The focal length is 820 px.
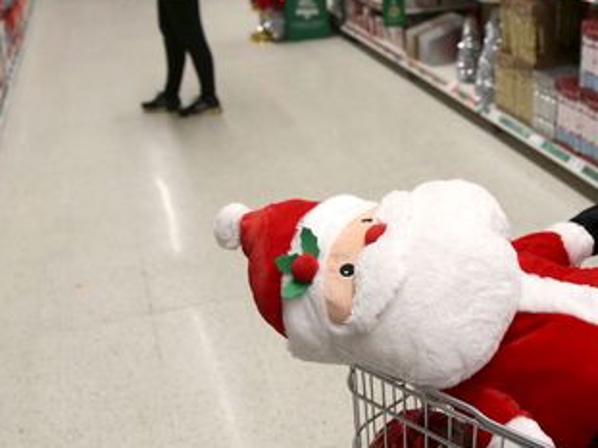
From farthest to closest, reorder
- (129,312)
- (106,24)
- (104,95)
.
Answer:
(106,24)
(104,95)
(129,312)

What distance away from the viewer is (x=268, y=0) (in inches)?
265

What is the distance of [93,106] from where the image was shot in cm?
535

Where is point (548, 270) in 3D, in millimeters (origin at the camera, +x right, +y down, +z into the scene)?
(352, 65, 1128)

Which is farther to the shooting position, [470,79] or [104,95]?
[104,95]

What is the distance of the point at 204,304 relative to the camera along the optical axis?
284cm

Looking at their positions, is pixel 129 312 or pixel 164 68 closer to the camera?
pixel 129 312

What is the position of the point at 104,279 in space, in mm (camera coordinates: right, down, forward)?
(-704, 202, 3098)

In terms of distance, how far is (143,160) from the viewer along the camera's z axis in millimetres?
4298

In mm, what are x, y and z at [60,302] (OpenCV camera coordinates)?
(-825, 273, 2974)

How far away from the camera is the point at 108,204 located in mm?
3794

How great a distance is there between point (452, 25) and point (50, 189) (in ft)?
8.87

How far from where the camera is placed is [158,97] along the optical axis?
510 cm

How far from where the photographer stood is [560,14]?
373 centimetres

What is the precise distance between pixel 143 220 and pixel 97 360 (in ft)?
3.55

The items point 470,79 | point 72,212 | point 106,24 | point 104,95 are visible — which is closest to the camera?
point 72,212

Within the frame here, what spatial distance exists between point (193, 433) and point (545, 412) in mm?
1349

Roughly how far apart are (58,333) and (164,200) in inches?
43.3

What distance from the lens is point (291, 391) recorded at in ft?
7.65

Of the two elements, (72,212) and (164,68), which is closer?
(72,212)

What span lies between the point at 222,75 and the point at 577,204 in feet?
10.4

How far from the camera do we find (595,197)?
11.0 ft

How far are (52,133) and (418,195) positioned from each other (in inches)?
164
